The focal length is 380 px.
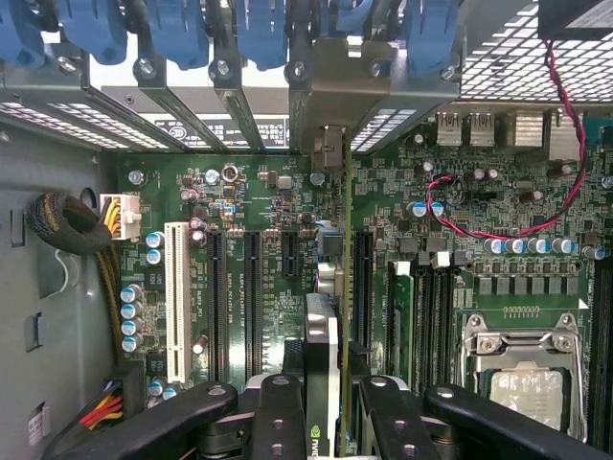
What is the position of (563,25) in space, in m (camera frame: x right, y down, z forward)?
(0.056, -0.045, 0.081)

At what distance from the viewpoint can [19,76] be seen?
3.88 inches

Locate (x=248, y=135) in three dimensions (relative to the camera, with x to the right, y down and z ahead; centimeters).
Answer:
(-2.6, -4.4, 16.8)

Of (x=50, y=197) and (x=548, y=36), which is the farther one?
(x=50, y=197)

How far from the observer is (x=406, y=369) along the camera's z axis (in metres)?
0.215

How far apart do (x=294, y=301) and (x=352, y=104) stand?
0.130 m

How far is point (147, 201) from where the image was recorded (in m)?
0.208

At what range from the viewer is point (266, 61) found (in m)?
0.096

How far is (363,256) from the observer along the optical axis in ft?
0.699

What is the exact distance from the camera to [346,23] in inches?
3.73

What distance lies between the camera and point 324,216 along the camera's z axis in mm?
213

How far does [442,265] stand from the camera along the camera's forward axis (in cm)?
19.9

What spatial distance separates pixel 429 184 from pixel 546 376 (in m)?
0.131

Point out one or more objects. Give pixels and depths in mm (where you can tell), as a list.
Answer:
- green motherboard (278, 287): 214 mm
- processor socket (521, 374): 216 mm
- gpu (326, 316)

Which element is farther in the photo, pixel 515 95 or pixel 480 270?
pixel 480 270

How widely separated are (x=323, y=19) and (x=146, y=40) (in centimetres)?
4.6

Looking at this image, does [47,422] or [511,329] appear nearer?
[47,422]

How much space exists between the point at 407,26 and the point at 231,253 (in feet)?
0.490
